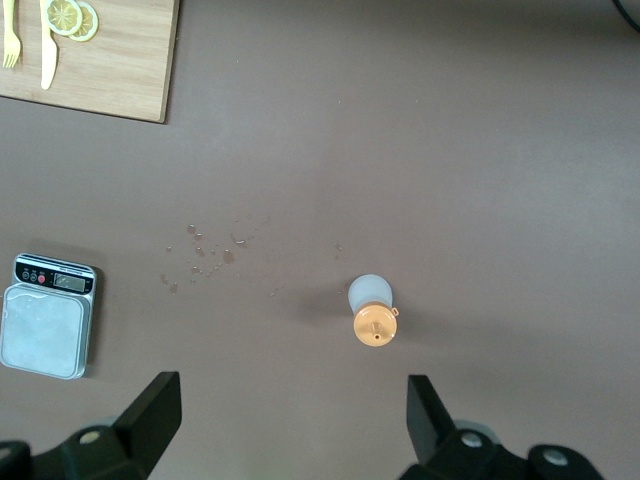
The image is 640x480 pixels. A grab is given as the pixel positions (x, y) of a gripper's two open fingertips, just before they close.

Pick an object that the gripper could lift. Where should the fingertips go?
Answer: [[346, 323], [405, 313]]

